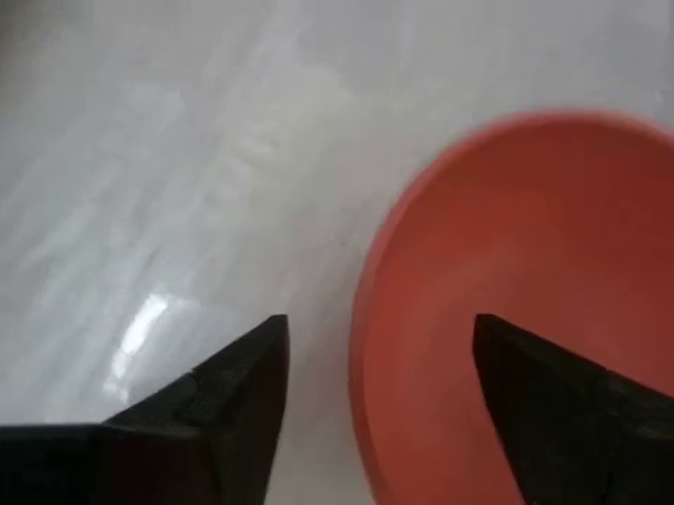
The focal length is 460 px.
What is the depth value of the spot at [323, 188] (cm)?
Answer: 19.9 cm
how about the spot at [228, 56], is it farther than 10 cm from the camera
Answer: Yes
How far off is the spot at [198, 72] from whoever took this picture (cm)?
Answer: 20.0 cm
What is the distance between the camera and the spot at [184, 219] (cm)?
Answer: 18.4 cm
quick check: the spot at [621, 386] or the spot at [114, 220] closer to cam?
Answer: The spot at [621, 386]
